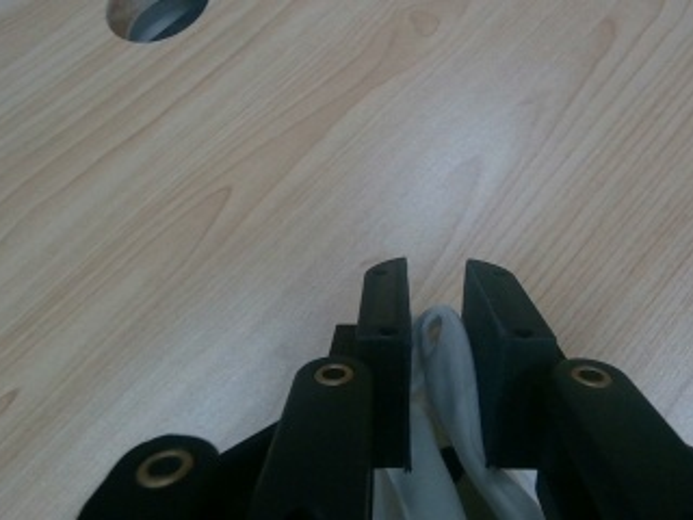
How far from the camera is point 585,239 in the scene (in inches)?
5.86

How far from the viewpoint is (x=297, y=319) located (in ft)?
0.517

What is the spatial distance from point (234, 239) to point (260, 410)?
6.1 cm

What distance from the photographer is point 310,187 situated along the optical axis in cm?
17.5

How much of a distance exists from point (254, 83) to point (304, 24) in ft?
0.115

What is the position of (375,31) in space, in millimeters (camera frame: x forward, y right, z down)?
(195, 13, -95)

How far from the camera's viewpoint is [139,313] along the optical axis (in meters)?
0.169

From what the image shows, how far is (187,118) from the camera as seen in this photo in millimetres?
196

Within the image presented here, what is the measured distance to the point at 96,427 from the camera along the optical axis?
0.517 ft

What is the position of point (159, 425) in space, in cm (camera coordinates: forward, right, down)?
(15.4, -5.9, 5.2)

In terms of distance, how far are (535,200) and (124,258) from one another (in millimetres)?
148

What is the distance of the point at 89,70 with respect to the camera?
21.6 centimetres

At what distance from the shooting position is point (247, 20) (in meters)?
0.210

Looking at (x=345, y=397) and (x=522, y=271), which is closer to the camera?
(x=345, y=397)

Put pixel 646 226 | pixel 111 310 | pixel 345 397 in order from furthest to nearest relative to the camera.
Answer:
1. pixel 111 310
2. pixel 646 226
3. pixel 345 397

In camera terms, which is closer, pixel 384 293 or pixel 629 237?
pixel 384 293

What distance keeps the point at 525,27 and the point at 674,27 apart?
0.057 meters

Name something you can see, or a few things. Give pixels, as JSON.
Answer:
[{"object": "white cloth", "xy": [440, 334]}]
